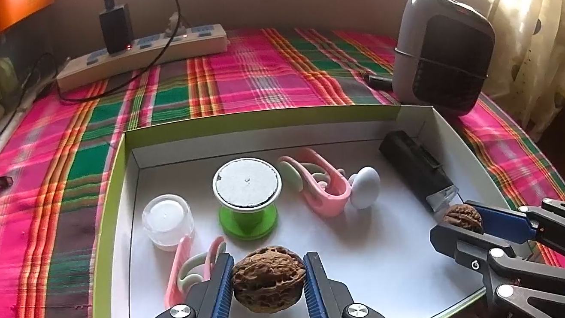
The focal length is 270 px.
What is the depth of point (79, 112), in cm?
23.4
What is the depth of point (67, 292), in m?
0.116
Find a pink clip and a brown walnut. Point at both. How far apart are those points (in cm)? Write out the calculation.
Pink clip: at (328, 200), depth ~ 14.4 cm
Brown walnut: at (268, 277), depth ~ 10.2 cm
Gap in the image plane ~ 4.4 cm
Depth gap = 14.4 - 10.2 = 4.2 cm
Total distance = sqrt(gap in the image plane**2 + depth gap**2) = sqrt(4.4**2 + 4.2**2) = 6.1 cm
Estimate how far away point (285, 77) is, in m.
0.274
